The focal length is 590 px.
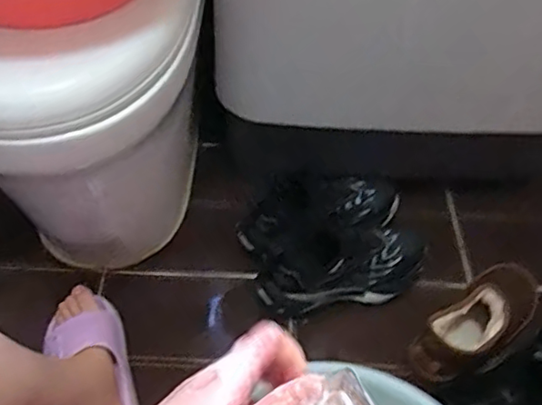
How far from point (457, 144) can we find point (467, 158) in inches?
1.29

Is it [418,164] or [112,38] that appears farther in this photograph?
[418,164]

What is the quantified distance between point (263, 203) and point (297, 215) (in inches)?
2.69

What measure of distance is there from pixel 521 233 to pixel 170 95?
74.6cm

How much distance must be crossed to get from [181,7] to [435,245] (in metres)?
0.568

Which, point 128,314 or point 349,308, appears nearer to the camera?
point 349,308

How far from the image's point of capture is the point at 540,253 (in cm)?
112.9

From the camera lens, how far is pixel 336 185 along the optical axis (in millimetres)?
984

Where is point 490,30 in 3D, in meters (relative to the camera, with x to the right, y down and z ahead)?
(0.327, -0.257, 0.872)

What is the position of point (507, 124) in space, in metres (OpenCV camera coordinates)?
(0.387, -0.127, 0.959)

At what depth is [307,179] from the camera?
974mm

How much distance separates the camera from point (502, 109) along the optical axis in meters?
0.943

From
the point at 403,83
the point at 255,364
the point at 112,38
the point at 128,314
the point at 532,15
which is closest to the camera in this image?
the point at 255,364

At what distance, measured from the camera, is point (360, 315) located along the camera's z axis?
3.205ft

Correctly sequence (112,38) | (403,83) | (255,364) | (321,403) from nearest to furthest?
(321,403)
(255,364)
(112,38)
(403,83)

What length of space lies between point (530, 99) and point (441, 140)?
0.149m

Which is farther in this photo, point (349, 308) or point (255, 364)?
point (349, 308)

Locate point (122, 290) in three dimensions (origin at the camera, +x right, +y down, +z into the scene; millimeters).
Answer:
(-277, 163, 1093)

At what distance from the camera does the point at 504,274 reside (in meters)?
0.953

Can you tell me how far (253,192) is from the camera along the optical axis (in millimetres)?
1001

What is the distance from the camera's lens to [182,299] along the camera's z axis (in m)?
1.094

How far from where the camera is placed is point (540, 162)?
1015mm

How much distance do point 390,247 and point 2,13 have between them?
2.095 feet
